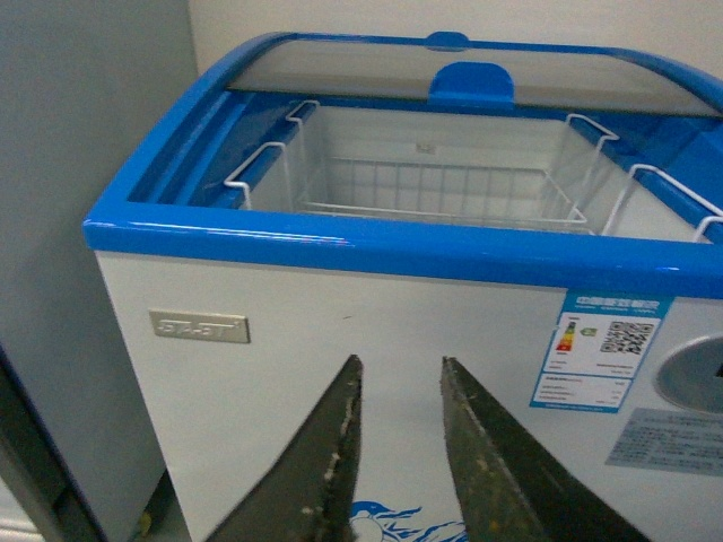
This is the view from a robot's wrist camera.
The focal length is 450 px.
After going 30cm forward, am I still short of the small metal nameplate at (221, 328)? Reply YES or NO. NO
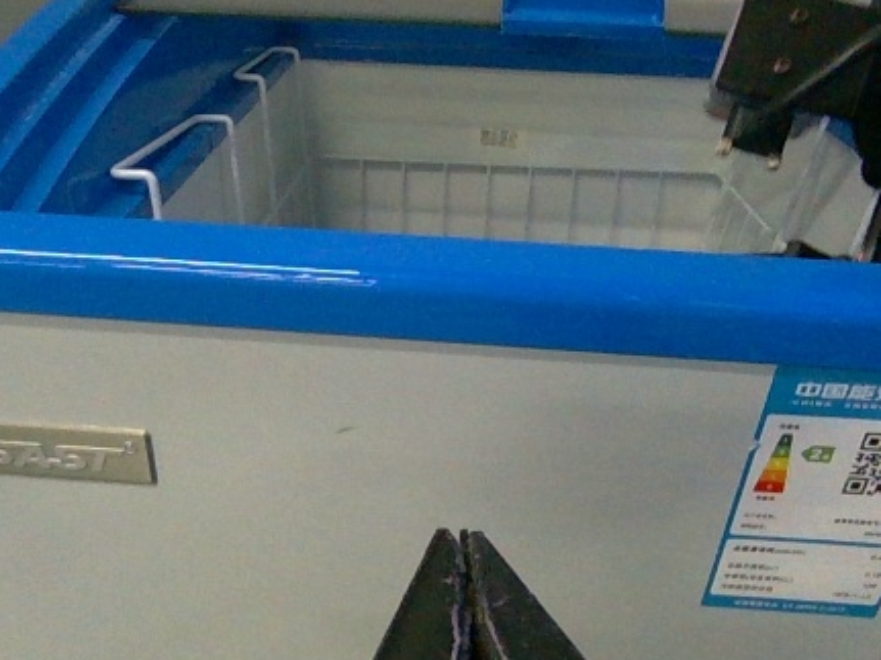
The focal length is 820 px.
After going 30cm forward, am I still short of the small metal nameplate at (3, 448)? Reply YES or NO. NO
